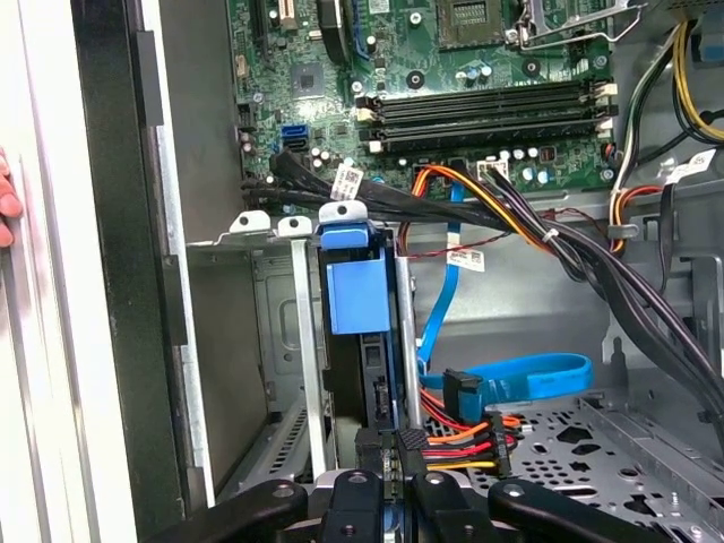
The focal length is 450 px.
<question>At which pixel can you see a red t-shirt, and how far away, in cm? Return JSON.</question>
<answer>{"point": null, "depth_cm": null}</answer>
